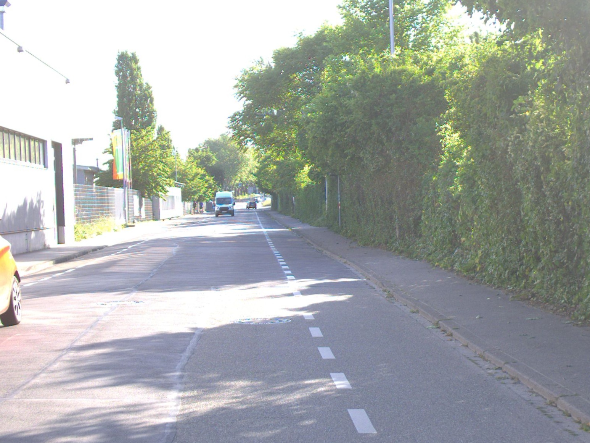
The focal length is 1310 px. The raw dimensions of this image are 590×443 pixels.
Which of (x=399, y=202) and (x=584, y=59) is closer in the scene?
(x=584, y=59)

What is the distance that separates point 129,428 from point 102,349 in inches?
186

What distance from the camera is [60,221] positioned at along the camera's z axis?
51.3 m

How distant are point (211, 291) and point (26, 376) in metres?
10.2

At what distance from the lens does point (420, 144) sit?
101 ft

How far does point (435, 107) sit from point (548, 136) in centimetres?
1493

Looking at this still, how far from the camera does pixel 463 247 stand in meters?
26.1

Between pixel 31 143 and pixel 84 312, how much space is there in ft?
97.8

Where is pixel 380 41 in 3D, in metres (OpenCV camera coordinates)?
(2.36, -4.95, 36.07)

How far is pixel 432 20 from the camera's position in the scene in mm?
37270

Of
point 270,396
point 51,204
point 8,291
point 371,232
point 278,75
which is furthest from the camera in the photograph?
point 278,75

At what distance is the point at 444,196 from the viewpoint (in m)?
29.0

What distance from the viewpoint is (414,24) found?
3617cm

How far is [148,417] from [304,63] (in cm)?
4951

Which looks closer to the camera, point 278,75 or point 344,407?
point 344,407

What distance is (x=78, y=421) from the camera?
29.1 ft

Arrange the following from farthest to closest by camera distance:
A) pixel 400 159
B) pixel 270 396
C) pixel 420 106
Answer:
pixel 400 159, pixel 420 106, pixel 270 396

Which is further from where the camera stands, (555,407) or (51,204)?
(51,204)

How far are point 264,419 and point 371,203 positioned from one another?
35.2 meters

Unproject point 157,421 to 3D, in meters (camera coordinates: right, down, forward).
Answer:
(-0.95, 1.36, 8.98)

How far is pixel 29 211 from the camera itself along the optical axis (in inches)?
1762

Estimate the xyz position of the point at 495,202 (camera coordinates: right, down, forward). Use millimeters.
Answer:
(3218, -299, 20904)

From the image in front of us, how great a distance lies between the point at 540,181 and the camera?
663 inches
